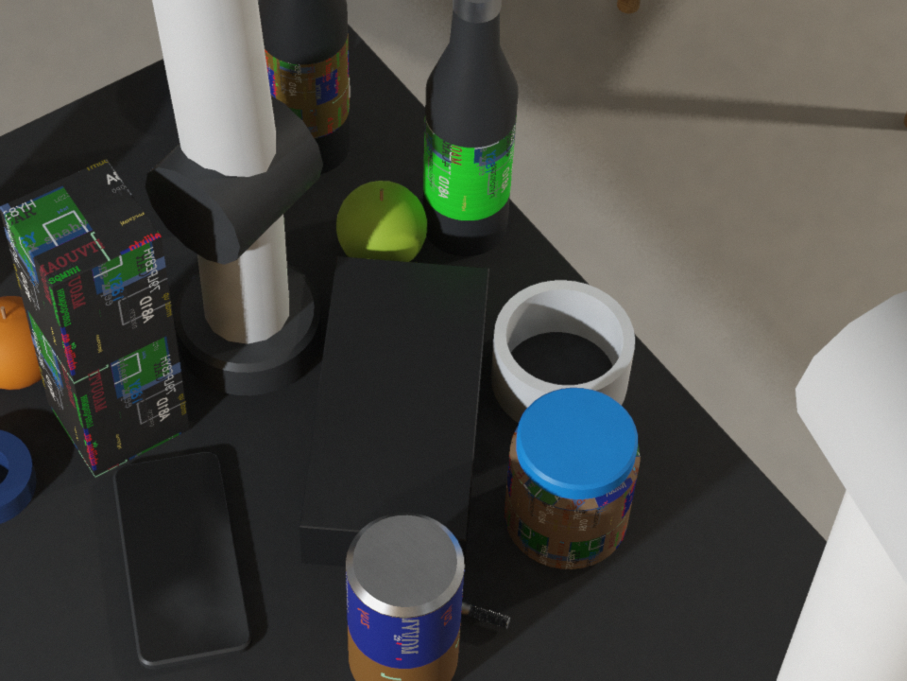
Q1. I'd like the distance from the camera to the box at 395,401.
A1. I'd estimate 4 feet.

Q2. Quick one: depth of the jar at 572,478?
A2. It's about 4 feet away.

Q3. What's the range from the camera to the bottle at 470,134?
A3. The bottle at 470,134 sits about 4 feet away.

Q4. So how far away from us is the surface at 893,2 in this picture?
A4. Roughly 8 feet from the viewpoint.

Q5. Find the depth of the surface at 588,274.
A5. Somewhere near 7 feet.

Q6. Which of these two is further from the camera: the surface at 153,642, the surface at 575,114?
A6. That would be the surface at 575,114.

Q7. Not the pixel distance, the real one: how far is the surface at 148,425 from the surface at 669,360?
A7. My estimate is 3 feet.

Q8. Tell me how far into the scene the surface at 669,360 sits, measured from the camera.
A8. That's 7 feet.

